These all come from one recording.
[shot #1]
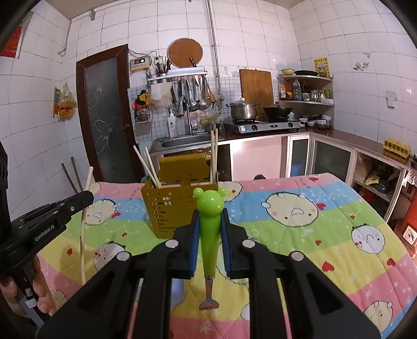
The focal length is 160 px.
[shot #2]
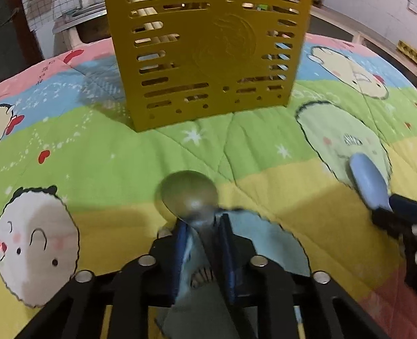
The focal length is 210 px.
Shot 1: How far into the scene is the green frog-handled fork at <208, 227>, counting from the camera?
The green frog-handled fork at <208, 227> lies at roughly 0.3 feet from the camera.
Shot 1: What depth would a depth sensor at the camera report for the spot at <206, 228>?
The photo places the spot at <206, 228> at a depth of 0.3 feet.
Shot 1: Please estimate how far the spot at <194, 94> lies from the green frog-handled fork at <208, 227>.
The 3D distance between the spot at <194, 94> and the green frog-handled fork at <208, 227> comes to 5.2 feet.
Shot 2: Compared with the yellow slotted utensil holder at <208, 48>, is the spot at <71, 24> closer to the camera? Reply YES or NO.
NO
